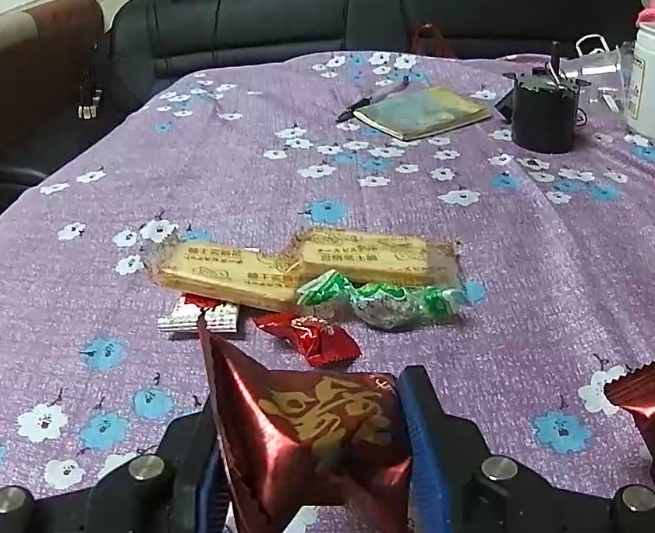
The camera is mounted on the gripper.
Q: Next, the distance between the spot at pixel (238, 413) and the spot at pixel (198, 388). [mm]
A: Approx. 117 millimetres.
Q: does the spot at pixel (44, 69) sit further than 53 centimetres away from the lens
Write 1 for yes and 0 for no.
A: 1
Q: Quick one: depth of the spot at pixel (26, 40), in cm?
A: Approx. 113.6 centimetres.
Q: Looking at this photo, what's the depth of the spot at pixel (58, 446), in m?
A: Approx. 0.172 metres.
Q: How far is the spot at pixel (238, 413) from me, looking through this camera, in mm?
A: Approx. 90 millimetres.
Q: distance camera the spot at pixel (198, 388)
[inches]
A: Approx. 7.8 inches.
